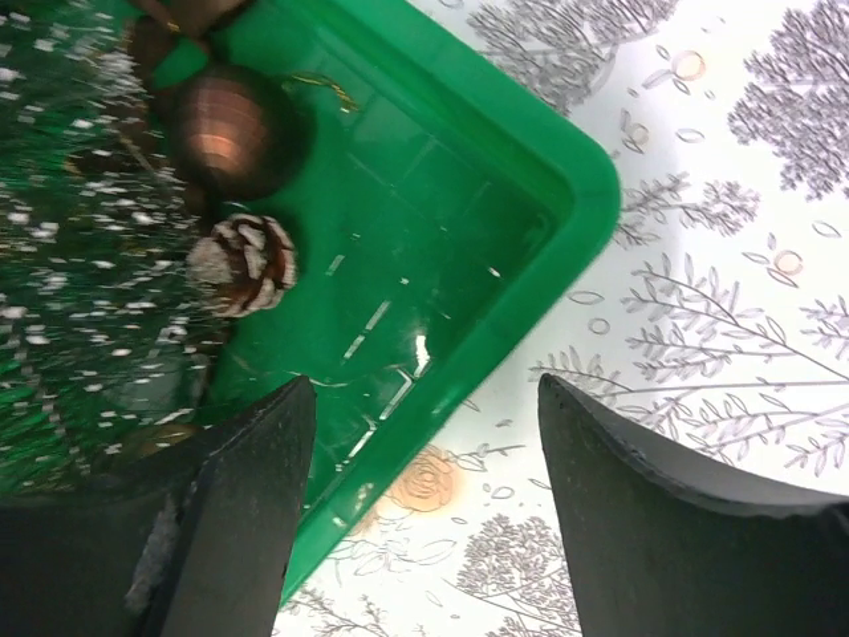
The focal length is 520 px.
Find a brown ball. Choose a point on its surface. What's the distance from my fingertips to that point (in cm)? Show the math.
Where the fingertips would meet: at (423, 392), depth: about 14.9 cm
Brown ball: at (240, 133), depth: about 18.0 cm
Ahead = object depth - fingertip depth = 18.0 - 14.9 = 3.1 cm
Right of the fingertips: about -6.4 cm
Down from the fingertips: about -8.6 cm
Total distance = sqrt(ahead^2 + right^2 + down^2) = sqrt(3.1^2 + (-6.4)^2 + (-8.6)^2) = 11.2 cm
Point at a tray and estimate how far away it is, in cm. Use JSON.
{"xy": [446, 209], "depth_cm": 19.6}
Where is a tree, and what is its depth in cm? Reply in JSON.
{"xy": [793, 106], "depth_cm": 16.1}
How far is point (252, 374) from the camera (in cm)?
22.7
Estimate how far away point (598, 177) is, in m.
0.125
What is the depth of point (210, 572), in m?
0.078
